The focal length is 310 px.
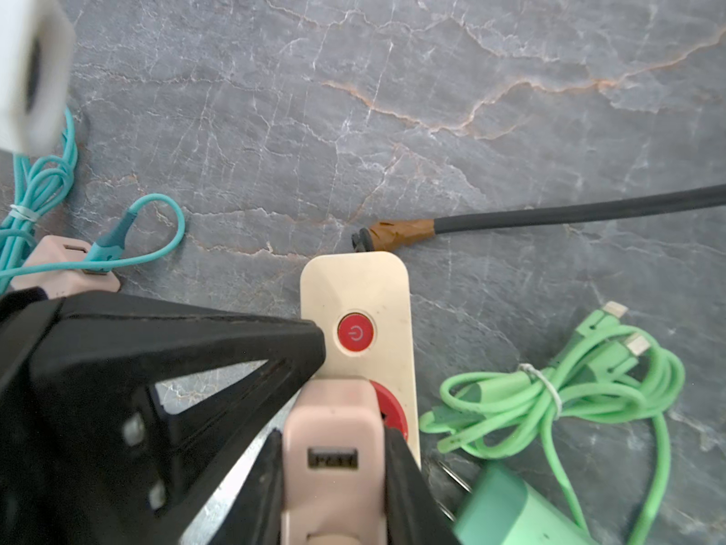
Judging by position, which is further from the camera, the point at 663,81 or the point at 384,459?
the point at 663,81

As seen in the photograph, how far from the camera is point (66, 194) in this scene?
0.589 feet

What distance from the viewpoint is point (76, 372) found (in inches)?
2.28

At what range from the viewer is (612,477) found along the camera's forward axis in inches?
5.48

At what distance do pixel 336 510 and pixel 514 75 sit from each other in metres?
0.189

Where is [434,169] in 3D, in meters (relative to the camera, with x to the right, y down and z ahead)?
(0.035, -0.049, 0.160)

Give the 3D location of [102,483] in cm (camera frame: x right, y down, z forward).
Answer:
(-6.1, 4.6, 6.5)

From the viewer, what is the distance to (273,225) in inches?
6.50

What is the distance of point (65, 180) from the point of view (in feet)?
0.568

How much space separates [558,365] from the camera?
127 mm

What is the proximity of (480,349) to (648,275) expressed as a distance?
0.253 feet

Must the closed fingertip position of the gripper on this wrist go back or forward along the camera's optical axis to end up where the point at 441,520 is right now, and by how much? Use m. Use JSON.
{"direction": "back", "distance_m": 0.032}

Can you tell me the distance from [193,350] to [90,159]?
189mm

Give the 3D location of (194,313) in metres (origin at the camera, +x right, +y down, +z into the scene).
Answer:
(-0.053, 0.012, 0.091)

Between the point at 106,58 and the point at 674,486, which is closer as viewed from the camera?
the point at 674,486

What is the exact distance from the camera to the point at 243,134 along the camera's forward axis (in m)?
0.173

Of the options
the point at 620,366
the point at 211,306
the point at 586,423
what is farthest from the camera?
the point at 211,306

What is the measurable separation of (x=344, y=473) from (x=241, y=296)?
4.42 inches

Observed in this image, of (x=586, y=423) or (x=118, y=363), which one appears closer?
(x=118, y=363)

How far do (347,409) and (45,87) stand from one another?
98 millimetres

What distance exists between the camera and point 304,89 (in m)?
0.172

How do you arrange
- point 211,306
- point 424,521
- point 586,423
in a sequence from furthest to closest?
point 211,306 > point 586,423 > point 424,521

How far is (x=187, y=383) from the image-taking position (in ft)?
0.523

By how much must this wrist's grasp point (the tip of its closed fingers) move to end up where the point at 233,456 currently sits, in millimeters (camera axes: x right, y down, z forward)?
(-33, 6, 1)

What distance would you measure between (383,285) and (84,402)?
9.8 centimetres

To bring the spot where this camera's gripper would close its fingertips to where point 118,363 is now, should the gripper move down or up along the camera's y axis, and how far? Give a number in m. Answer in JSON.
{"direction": "up", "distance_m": 0.031}

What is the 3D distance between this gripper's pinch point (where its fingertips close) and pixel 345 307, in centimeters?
4.8
